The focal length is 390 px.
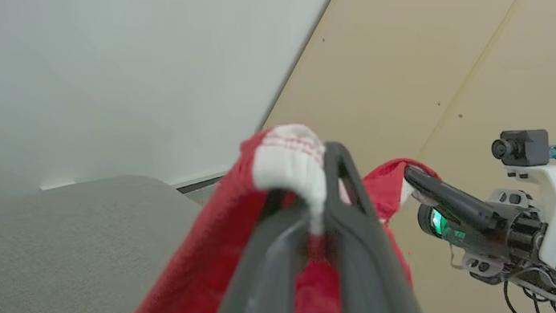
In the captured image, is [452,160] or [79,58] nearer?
[79,58]

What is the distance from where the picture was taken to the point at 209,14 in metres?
0.986

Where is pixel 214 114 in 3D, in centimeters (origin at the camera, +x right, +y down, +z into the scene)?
(-20.7, -13.6, 129.2)

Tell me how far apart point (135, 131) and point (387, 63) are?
869 mm

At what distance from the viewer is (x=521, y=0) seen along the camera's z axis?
113.4 cm

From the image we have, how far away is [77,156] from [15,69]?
288mm

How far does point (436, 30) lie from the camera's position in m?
1.277

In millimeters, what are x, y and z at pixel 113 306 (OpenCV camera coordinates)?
(-180, 162, 472)

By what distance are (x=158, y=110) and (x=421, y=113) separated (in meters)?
0.860

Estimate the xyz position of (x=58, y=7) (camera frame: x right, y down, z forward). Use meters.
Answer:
(-0.380, -0.256, 0.672)

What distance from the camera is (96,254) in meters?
0.529

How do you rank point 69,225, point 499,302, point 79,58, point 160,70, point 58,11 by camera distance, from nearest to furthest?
1. point 69,225
2. point 58,11
3. point 79,58
4. point 160,70
5. point 499,302

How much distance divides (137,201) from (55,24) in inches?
13.44

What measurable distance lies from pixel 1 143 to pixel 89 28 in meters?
0.263

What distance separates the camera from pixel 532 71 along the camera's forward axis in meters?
1.157

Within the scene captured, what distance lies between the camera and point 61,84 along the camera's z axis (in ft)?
2.549

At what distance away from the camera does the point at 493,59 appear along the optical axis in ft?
3.959

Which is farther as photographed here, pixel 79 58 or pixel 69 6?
pixel 79 58

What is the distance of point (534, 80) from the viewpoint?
3.805 ft

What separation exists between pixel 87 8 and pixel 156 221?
0.408 meters

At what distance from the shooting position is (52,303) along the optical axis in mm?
436

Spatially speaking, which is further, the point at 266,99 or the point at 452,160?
the point at 266,99

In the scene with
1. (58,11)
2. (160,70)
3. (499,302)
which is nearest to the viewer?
(58,11)
